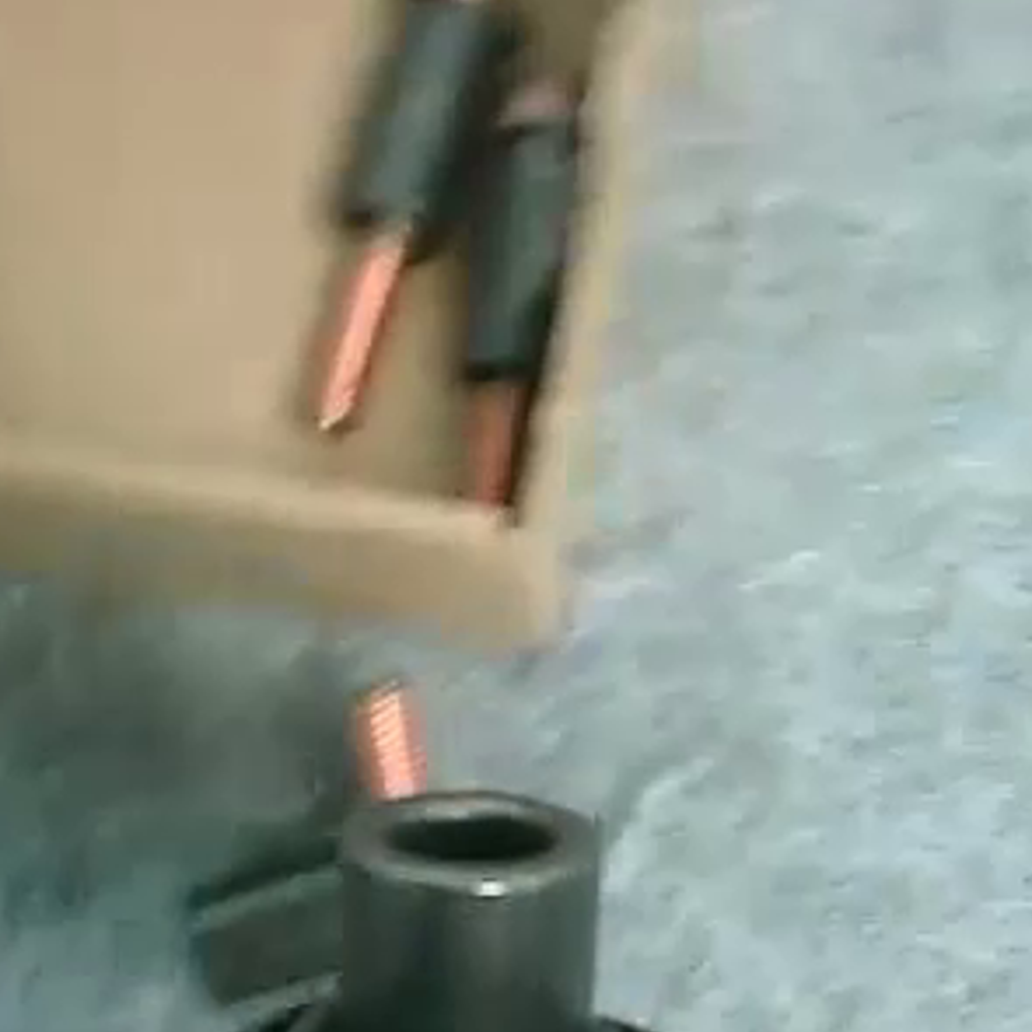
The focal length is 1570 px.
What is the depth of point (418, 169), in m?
0.23
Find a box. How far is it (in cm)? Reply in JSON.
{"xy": [64, 124], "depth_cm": 25.8}
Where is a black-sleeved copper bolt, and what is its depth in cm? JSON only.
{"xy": [421, 120], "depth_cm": 23.2}
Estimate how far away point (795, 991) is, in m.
0.22
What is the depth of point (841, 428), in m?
0.23
